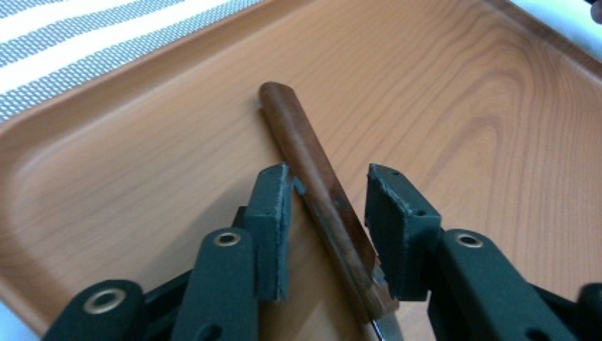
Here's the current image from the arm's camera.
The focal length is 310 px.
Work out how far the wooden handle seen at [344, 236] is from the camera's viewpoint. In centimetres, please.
Approximately 9.1 cm.
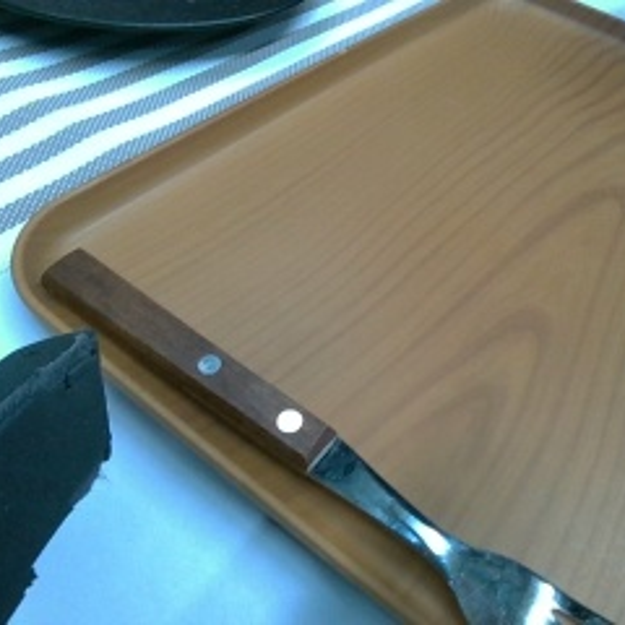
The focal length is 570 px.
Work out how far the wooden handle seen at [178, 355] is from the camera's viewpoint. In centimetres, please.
Approximately 15.0 cm.
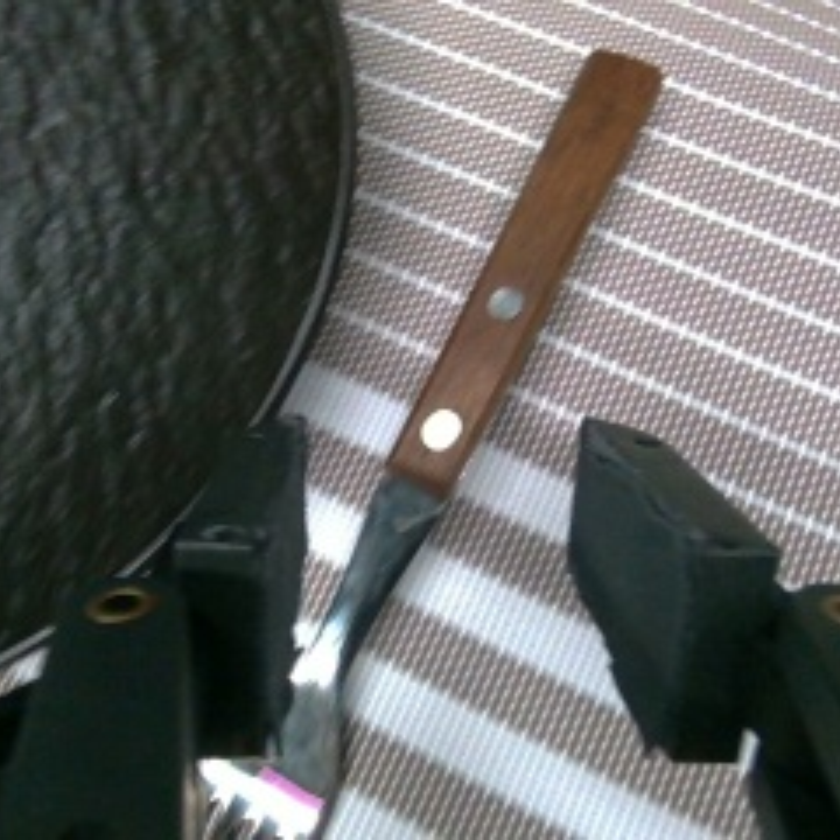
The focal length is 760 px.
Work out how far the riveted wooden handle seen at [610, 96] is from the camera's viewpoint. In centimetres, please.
Approximately 15.0 cm.
